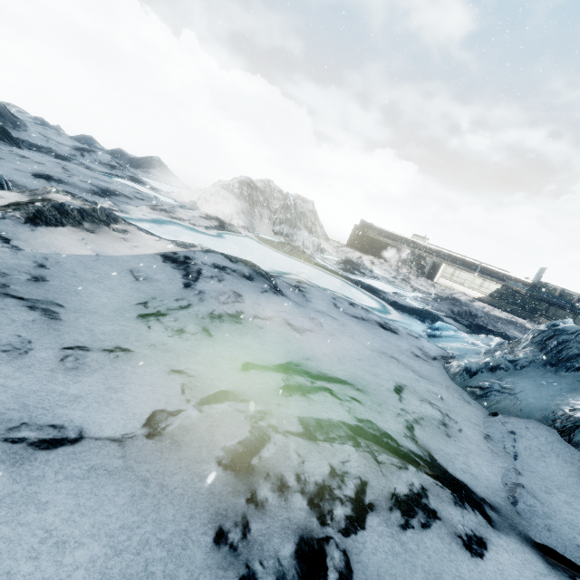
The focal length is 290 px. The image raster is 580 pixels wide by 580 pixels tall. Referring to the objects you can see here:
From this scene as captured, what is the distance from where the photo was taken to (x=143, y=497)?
3.11 metres

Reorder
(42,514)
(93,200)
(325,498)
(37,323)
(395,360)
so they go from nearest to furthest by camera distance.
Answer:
(42,514) → (325,498) → (37,323) → (395,360) → (93,200)

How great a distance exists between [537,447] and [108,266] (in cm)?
1227

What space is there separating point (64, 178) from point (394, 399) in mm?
21358

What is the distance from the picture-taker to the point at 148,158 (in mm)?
55000

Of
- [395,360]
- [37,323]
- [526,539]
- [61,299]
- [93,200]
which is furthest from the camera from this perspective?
[93,200]

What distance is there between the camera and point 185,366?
548 cm

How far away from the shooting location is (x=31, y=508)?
8.92 feet

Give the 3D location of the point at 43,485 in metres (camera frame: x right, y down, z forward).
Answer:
(-2.48, 1.96, 2.92)

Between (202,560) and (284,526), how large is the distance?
865 mm

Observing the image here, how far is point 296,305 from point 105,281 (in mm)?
6525

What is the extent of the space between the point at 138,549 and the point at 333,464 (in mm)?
2404

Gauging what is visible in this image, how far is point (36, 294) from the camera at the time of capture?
6.02 meters

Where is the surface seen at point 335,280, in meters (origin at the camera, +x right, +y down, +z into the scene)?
(3.51, -0.73, 22.27)

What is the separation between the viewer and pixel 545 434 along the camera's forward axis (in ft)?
23.8

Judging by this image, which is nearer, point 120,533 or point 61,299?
point 120,533

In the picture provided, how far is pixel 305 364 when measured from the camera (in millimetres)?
7336

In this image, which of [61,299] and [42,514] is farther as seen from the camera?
[61,299]

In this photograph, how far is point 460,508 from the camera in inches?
163

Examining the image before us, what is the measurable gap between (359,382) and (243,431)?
3950mm

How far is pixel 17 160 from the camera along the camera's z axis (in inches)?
714

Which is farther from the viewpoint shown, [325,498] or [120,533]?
[325,498]

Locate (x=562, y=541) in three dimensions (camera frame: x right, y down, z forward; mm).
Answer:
(4160, 3841, 4430)
